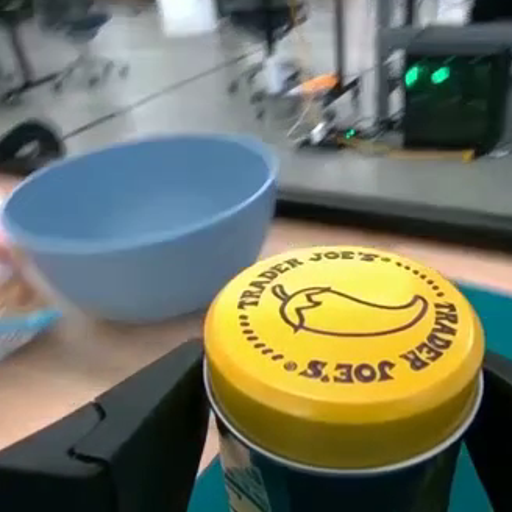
In this photo, the way the bowl at pixel [136, 220] must go, left or right, to reach the yellow lid is right.
Considering only the image's vertical axis, the way the yellow lid lies from the bowl at pixel [136, 220] is down.
Pushing the yellow lid to the bowl at pixel [136, 220] moves it, in depth from the camera, farther
